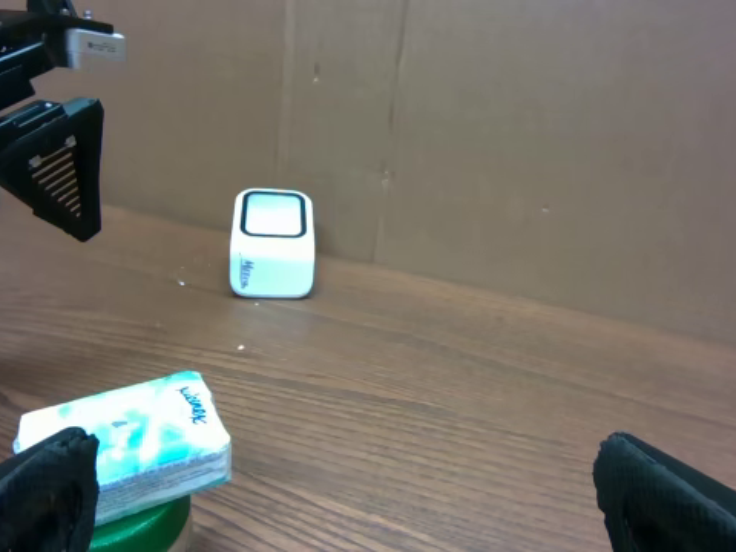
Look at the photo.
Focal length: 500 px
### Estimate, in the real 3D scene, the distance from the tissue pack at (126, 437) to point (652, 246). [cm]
~55.2 cm

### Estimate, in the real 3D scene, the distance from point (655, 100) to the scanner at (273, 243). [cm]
~41.5 cm

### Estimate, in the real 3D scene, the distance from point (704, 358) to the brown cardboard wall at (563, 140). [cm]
~27.7 cm

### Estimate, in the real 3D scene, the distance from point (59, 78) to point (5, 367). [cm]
~51.6 cm

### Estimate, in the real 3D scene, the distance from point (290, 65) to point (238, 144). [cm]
~12.8 cm

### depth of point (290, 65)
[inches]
Looks like 23.6 in.

